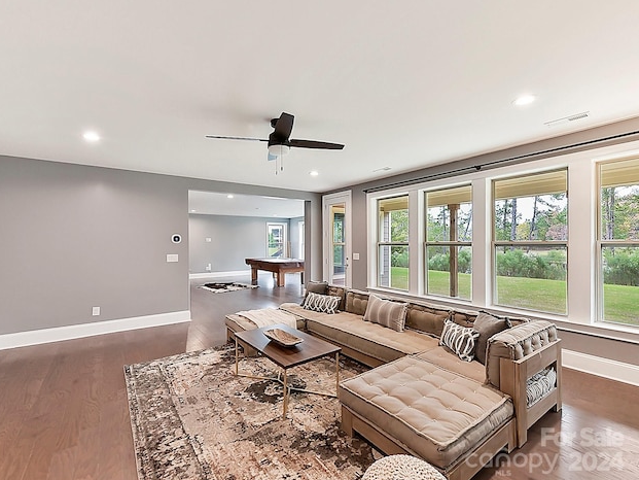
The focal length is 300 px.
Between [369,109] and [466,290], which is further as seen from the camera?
[466,290]

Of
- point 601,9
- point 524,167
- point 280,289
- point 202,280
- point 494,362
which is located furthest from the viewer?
point 202,280

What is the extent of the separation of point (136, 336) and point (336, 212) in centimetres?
464

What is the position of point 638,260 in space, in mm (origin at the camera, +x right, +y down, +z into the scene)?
(3260, 206, 3130)

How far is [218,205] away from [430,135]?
7.51m

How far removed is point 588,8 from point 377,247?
4.76 metres

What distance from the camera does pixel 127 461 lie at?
6.31ft

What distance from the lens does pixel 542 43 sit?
1.86 meters

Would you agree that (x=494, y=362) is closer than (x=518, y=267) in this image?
Yes

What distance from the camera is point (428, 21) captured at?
167 centimetres

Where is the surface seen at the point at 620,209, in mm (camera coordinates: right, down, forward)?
(3170, -318, 3222)

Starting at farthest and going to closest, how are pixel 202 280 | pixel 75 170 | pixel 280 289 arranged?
pixel 202 280, pixel 280 289, pixel 75 170

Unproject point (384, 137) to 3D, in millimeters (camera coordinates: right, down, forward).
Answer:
(752, -1184, 3539)

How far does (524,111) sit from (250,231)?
1121 cm

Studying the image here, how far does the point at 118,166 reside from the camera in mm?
4720

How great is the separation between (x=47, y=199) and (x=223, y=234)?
7902 mm

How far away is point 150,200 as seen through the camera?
5165 mm

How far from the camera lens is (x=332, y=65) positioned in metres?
2.09

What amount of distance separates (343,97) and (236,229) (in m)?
10.7

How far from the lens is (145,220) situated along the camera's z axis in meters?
5.11

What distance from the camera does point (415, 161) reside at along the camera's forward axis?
182 inches

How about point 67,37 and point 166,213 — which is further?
point 166,213

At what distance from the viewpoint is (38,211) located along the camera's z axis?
4.30m
